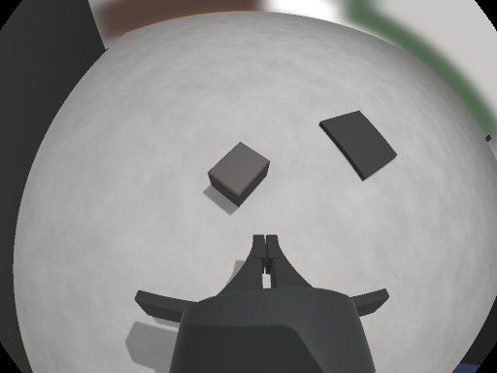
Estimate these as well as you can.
Do the fingers need to come up or go down in the wrist cam's view to aim at the surface at (397, 176)?
Up

Robot self-check: advance 10 cm in gripper direction; still short of the block at (239, 173)? Write 1 for yes and 0 for no.
0

how far from the surface at (325, 138) are the gripper tips right now
(Unit: centimetres) Round it.
14 cm

